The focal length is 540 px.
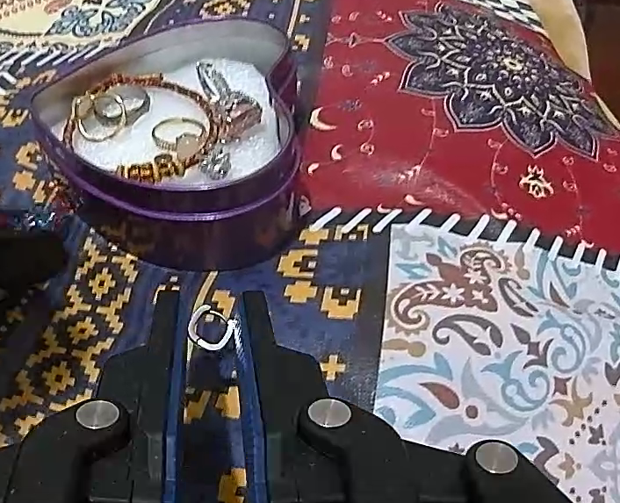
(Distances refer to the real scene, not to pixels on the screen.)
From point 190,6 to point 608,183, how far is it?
21.9 cm

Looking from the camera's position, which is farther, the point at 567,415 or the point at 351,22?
the point at 351,22

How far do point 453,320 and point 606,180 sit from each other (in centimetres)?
10.8

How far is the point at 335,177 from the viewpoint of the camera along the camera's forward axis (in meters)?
0.188

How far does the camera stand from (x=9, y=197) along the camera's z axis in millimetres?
183

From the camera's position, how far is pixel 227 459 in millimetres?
127

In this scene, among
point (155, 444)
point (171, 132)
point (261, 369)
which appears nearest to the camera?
point (155, 444)

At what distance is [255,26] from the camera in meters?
0.201

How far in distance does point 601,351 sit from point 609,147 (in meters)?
0.113

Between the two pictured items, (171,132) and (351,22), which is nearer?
(171,132)

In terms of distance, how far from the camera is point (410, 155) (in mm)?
194

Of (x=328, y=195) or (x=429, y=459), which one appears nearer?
(x=429, y=459)

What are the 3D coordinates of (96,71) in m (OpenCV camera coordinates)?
(-0.082, -0.069, 0.190)

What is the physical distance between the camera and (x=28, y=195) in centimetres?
18.4

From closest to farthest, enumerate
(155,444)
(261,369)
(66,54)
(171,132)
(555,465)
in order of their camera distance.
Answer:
(155,444)
(261,369)
(555,465)
(171,132)
(66,54)

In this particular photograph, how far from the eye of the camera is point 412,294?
5.99 inches

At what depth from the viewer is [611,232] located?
0.183 m

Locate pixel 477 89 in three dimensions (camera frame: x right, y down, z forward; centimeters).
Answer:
(7.4, -6.6, 21.8)

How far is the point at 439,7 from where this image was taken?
10.37 inches

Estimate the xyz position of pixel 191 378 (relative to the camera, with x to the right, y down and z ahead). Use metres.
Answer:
(-0.031, 0.035, 0.141)

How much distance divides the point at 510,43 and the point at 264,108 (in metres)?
0.152

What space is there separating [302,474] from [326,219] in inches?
4.34

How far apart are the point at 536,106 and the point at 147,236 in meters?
0.170
